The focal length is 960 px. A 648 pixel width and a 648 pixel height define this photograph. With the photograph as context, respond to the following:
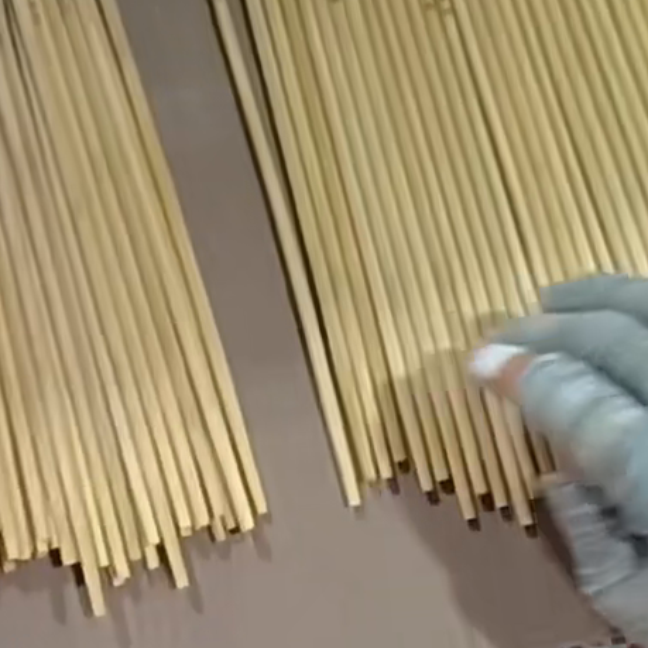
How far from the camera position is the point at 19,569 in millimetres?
335

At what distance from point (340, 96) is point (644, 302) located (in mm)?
152

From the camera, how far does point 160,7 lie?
38.6 centimetres

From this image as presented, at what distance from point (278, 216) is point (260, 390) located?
67 millimetres

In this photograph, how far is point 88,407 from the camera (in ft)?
1.114

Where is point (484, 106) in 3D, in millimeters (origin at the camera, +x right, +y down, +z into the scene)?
(62, -84, 368)

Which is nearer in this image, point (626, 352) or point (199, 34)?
point (626, 352)

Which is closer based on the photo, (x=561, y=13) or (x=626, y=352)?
(x=626, y=352)

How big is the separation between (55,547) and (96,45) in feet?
0.635

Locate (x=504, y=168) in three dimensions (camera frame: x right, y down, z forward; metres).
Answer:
(0.068, -0.059, 0.362)

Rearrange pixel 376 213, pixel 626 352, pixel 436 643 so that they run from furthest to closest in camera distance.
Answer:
pixel 376 213
pixel 436 643
pixel 626 352

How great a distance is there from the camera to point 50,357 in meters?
0.343

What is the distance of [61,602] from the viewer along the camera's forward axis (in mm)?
334

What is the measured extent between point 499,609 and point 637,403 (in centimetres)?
10.5

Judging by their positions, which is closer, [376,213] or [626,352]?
[626,352]

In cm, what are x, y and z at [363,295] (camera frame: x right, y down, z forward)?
(1.5, -1.0, 35.2)

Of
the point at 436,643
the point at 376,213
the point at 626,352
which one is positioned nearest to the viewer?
the point at 626,352

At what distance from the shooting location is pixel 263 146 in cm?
36.9

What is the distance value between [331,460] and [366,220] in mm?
90

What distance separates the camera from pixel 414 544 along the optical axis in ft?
1.096

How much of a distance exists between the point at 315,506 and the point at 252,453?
0.029 m

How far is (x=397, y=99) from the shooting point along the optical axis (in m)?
0.370

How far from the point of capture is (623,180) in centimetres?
35.9
